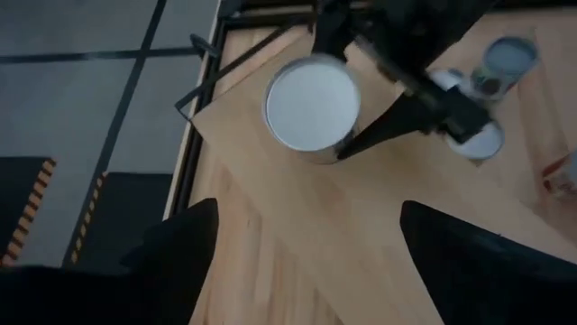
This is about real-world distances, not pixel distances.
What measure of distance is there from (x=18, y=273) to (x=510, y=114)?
1.855 feet

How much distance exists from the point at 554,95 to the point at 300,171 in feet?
1.439

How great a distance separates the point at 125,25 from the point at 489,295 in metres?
2.535

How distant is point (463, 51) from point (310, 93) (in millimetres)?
447

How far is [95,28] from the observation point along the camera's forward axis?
2.088m

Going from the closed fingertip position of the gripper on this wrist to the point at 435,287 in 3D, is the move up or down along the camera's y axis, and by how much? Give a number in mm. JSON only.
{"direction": "down", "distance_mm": 18}

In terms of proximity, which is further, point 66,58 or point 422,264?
point 66,58

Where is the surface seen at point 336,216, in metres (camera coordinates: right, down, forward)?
(0.045, 0.049, 0.284)

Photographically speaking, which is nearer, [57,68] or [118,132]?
[118,132]

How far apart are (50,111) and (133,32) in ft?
2.424

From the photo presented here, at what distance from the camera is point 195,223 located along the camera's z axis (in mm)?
82

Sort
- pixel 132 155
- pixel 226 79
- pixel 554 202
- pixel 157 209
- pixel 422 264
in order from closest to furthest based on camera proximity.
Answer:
pixel 422 264, pixel 554 202, pixel 226 79, pixel 157 209, pixel 132 155

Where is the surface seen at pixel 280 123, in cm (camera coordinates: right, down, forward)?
(-0.7, -2.9, 20.0)

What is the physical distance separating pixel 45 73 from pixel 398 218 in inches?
99.82

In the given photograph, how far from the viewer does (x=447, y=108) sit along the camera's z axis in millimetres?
190

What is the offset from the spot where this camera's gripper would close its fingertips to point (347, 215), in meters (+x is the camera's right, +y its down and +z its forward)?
(0.045, 0.029, 0.173)

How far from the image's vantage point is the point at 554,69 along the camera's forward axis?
0.465 m

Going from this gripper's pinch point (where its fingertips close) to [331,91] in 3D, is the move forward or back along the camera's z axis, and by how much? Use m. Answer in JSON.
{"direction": "forward", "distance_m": 0.088}

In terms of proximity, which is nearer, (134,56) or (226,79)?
(226,79)

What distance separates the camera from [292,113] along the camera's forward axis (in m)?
0.200

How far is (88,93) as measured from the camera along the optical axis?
1.824 metres

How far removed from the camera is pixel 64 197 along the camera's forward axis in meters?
1.549

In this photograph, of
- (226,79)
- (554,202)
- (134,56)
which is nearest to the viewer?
(554,202)

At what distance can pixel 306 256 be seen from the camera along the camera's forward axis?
0.273 meters

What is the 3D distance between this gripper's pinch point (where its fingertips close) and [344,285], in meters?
0.176

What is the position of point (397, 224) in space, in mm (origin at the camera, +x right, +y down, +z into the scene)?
(100, 55, 272)

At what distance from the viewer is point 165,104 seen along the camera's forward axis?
1.686m
